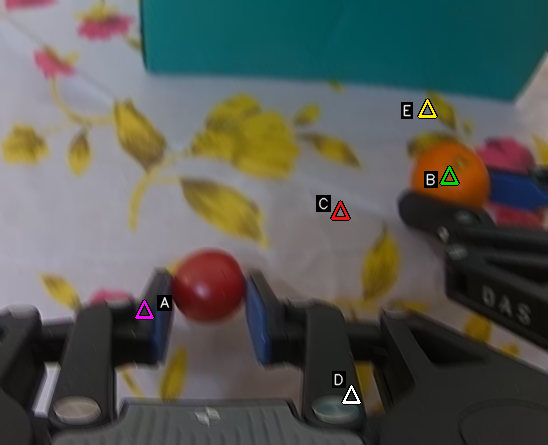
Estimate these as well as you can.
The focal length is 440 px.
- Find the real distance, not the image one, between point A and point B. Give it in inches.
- approximately 5.9 inches
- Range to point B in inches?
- approximately 7.5 inches
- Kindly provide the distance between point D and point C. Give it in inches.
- approximately 6.2 inches
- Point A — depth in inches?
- approximately 4.1 inches
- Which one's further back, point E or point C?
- point E
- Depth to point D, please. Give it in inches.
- approximately 2.8 inches
